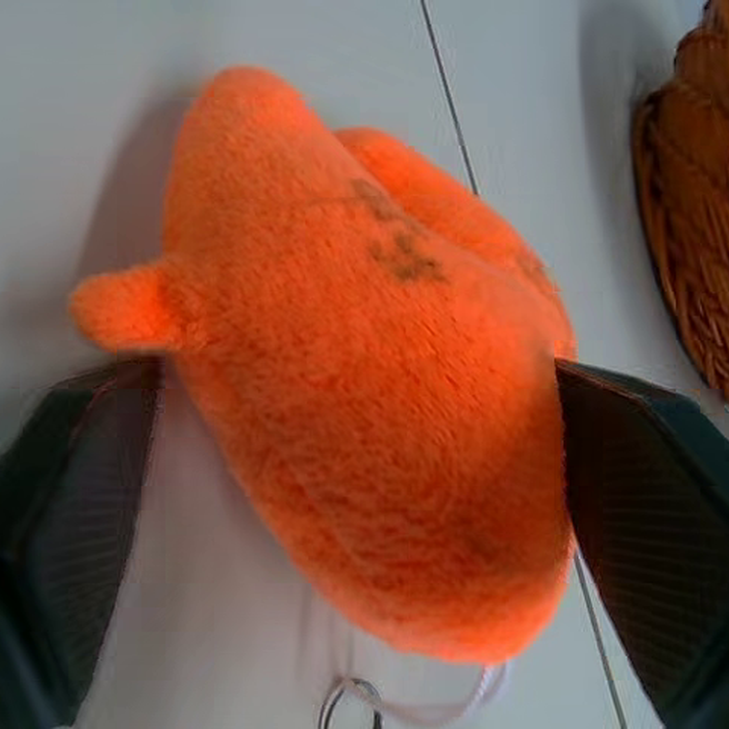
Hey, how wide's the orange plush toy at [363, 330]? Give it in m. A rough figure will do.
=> ~0.09 m
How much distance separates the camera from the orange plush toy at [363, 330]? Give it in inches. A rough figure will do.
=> ~3 in
